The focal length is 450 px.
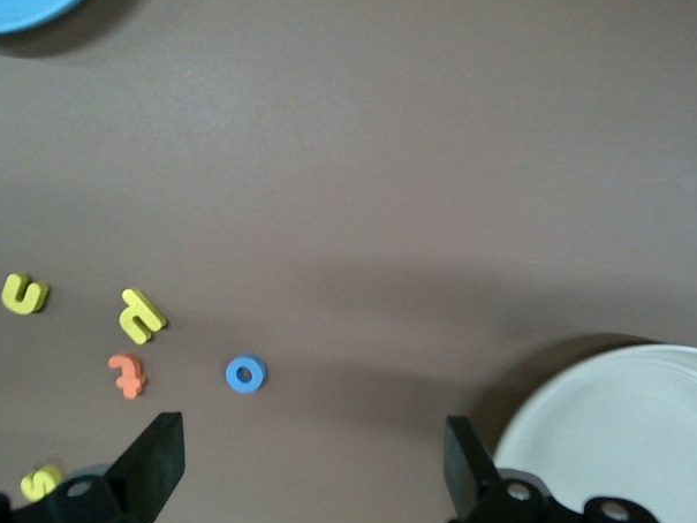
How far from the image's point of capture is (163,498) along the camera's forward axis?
0.436 ft

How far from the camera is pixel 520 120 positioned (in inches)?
10.77

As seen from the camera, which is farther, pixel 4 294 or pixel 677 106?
pixel 4 294

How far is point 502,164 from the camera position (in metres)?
0.278

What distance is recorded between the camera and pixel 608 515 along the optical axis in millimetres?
94

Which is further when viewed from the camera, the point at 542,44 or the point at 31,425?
the point at 31,425

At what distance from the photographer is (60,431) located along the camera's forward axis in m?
0.315

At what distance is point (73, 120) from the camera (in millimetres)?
284

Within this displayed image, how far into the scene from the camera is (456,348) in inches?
11.63

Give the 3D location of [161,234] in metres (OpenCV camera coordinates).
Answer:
(-0.123, -0.018, 0.292)

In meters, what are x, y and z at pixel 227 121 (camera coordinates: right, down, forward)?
(-0.076, -0.088, 0.280)

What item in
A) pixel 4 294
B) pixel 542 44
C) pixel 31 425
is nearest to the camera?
pixel 542 44

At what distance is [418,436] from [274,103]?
240 mm

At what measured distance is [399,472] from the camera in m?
0.310

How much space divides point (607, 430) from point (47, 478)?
388 millimetres

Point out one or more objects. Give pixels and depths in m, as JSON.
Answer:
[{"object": "beige plate", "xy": [621, 423], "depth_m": 0.291}]

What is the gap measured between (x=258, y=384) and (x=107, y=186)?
6.44 inches

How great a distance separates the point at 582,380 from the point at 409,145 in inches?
7.34
